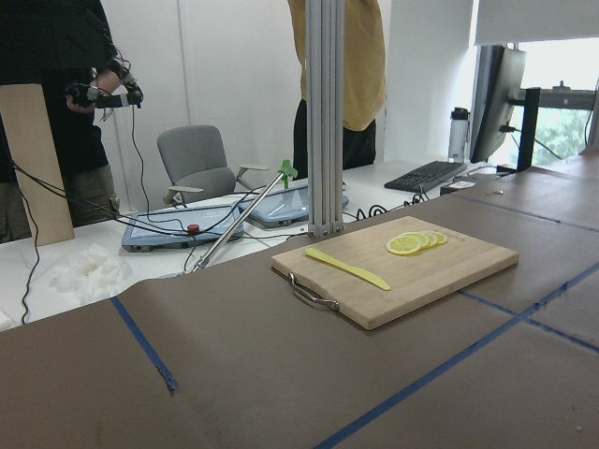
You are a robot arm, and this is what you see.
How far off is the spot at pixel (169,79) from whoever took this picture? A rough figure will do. Close to 2.48 m.
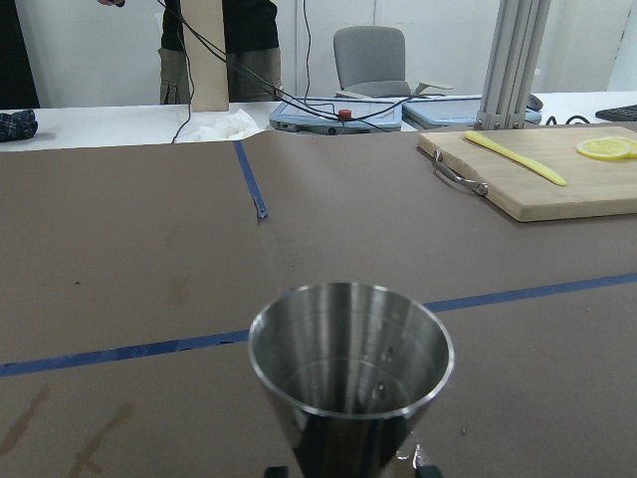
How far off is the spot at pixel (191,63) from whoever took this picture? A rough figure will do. Close to 1.12 m.
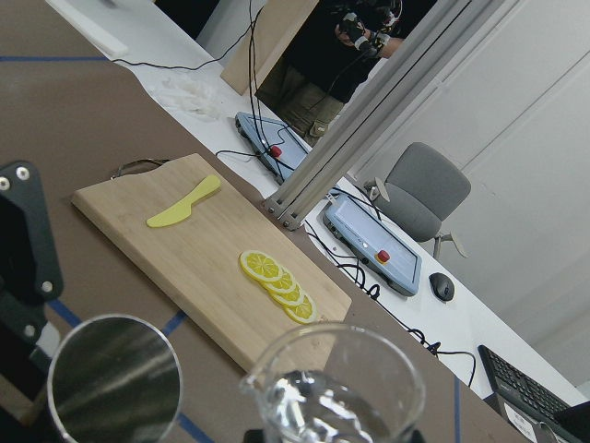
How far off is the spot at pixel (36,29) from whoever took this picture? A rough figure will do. Close to 0.65 m.
